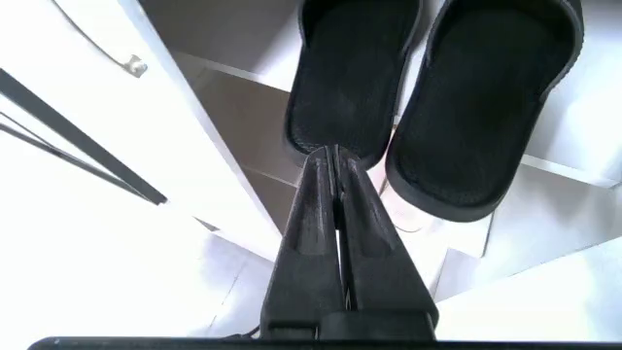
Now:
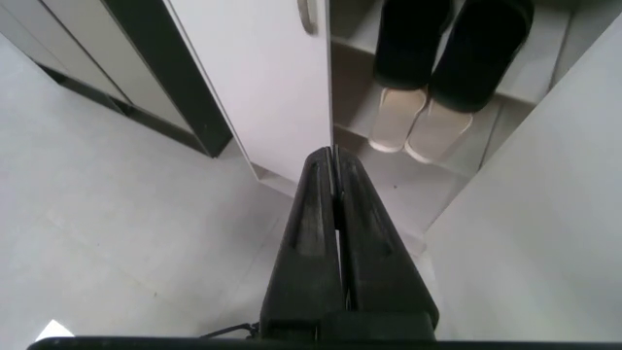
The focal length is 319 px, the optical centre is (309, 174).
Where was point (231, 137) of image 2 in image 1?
hidden
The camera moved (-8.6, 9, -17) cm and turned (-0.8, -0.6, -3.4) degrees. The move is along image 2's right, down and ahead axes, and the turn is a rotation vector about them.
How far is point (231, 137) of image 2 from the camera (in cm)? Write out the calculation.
Match in image 1: hidden, so can't triangulate
Depth by eye: about 111.3 cm
